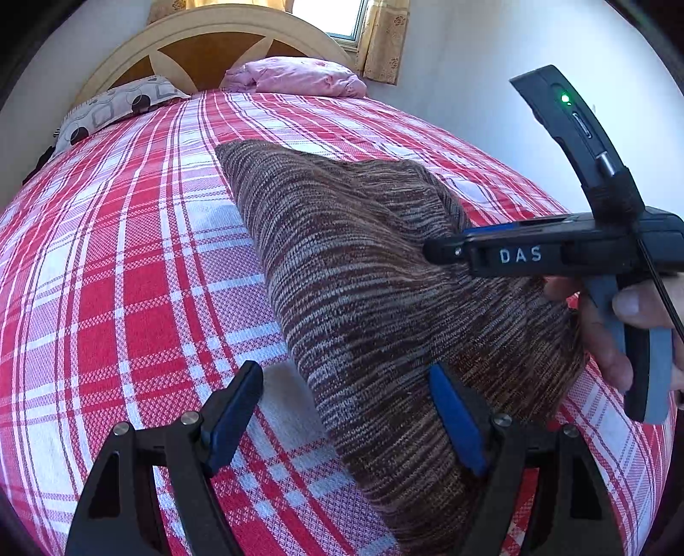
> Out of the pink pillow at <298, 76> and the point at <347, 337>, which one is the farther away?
Looks like the pink pillow at <298, 76>.
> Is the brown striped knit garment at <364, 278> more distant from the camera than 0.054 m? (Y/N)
Y
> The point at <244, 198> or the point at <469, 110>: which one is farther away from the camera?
My answer is the point at <469, 110>.
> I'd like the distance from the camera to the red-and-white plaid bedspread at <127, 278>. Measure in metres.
The red-and-white plaid bedspread at <127, 278> sits about 0.131 m away.
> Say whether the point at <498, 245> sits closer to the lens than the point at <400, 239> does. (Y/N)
Y
